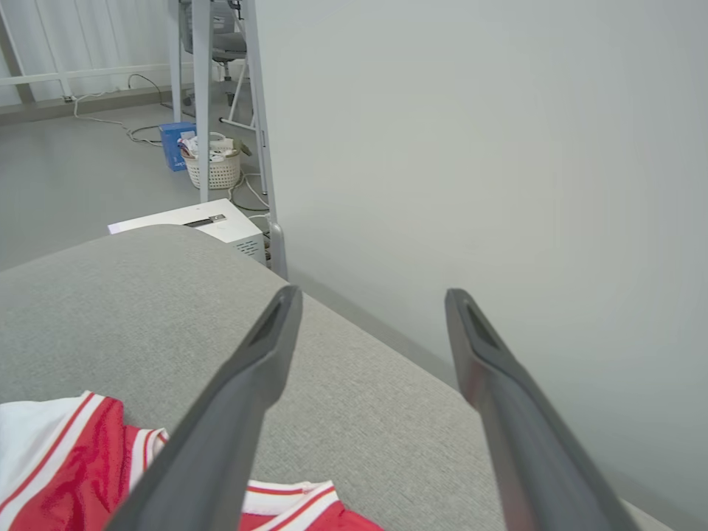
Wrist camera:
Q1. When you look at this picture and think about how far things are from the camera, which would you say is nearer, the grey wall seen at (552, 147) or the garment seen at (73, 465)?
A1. the garment

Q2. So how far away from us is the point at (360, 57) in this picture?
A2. roughly 492 millimetres

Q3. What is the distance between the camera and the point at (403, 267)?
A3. roughly 602 millimetres

